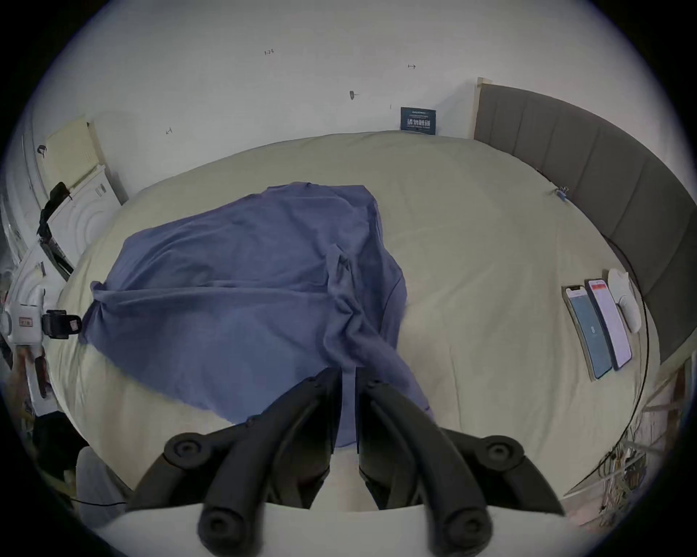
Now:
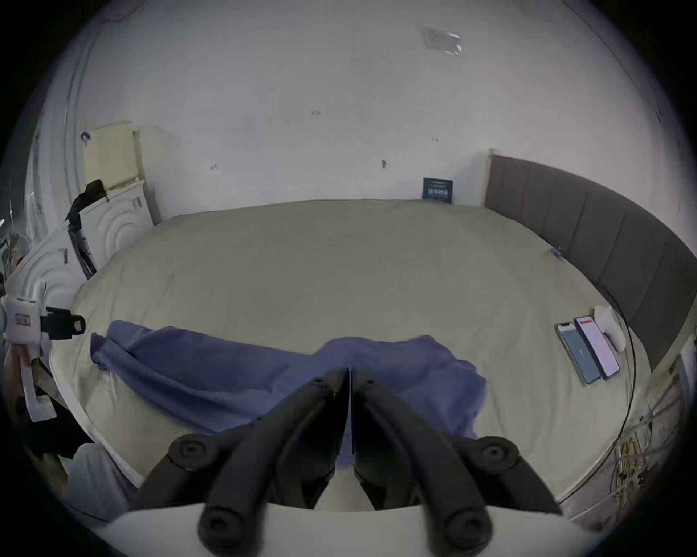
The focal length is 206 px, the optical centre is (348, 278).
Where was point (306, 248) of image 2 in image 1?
[244, 197]
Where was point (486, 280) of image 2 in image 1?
[471, 220]
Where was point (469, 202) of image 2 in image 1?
[456, 134]
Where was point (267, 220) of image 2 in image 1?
[218, 174]
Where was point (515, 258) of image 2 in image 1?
[510, 194]
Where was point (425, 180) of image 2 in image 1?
[403, 109]
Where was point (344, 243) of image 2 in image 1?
[288, 184]
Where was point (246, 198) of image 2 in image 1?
[205, 155]
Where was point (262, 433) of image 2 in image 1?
on the gripper
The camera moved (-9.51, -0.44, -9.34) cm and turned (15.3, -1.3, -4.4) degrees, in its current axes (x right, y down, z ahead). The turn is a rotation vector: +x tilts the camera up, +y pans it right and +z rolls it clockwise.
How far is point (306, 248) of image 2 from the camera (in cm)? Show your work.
Same point in image 1: (244, 197)
Lens distortion: too large to triangulate
Depth by eye ≈ 51.2 cm
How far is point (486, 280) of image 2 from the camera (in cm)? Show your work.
Same point in image 1: (471, 220)
Lens distortion: too large to triangulate
Depth by eye ≈ 37.9 cm
